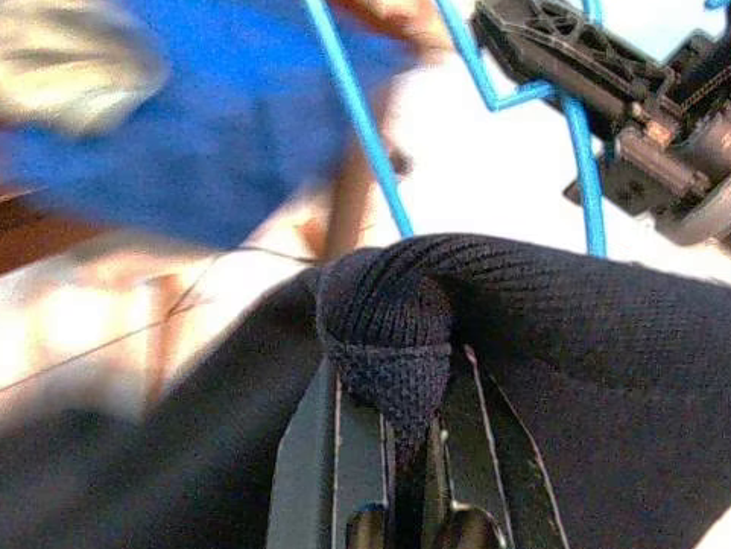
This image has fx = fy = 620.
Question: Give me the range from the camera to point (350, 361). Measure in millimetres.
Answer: The camera is 78 mm from point (350, 361).

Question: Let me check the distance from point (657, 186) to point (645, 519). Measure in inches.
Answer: My estimate is 4.3 in.

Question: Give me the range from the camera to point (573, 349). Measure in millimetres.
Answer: Roughly 89 mm.

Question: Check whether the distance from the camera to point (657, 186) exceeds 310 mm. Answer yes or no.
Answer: No

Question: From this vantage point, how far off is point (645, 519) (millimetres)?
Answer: 114 mm.

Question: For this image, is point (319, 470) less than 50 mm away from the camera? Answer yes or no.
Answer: No

